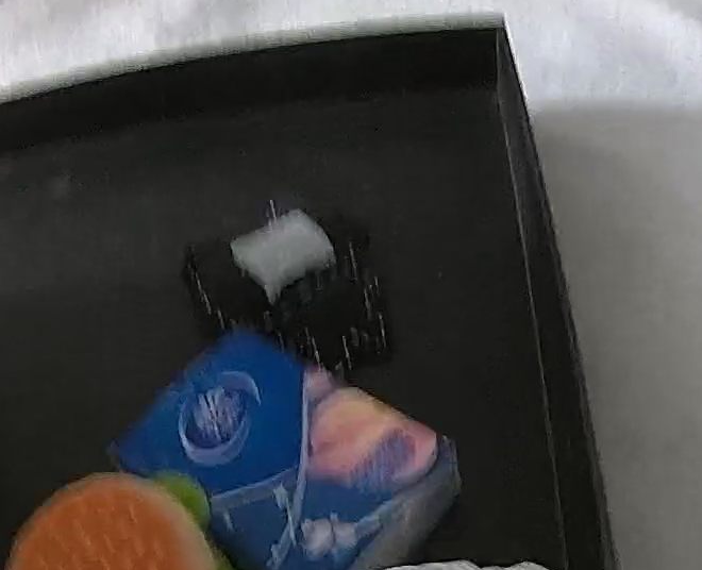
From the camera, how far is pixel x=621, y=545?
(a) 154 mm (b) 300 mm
(a)
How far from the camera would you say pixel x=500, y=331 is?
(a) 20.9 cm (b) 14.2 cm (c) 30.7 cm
(a)
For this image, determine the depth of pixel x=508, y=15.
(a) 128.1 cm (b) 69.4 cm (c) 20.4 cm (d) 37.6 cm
(d)
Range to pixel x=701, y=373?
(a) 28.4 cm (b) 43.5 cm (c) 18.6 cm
(c)
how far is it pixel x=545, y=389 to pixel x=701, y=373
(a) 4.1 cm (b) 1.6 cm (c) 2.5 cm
(a)
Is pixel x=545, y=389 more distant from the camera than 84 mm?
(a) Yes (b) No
(a)
